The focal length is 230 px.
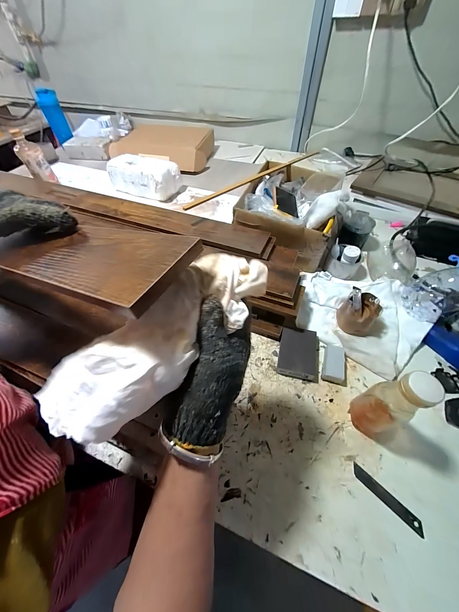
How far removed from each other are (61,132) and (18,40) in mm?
727

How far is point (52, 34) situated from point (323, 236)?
6.161 feet

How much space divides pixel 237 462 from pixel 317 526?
0.129 metres

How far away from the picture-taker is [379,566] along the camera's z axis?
0.957ft

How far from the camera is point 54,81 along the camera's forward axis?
1.376 meters

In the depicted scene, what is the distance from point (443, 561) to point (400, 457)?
0.363 feet

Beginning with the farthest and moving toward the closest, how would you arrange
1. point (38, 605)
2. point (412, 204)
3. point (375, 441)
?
point (412, 204)
point (375, 441)
point (38, 605)

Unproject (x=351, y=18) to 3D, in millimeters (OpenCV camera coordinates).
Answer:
(411, -968, 776)

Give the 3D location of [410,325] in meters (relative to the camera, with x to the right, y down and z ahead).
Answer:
(0.387, 0.042, 0.492)

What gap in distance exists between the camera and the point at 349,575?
284mm

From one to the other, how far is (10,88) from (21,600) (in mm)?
2623

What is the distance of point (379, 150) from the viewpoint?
1012 mm

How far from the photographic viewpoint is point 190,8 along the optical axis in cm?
97.0

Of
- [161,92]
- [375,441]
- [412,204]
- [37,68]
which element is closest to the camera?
[375,441]

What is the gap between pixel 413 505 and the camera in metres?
0.329

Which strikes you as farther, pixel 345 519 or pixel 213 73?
pixel 213 73

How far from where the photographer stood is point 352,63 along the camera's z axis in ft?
2.796

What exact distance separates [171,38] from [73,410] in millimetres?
1595

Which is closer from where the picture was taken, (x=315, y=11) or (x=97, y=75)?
(x=315, y=11)

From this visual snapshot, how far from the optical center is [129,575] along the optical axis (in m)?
0.200

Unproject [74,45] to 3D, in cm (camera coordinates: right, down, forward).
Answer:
(-83.9, -141.0, 124.7)

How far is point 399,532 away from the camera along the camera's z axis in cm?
30.9
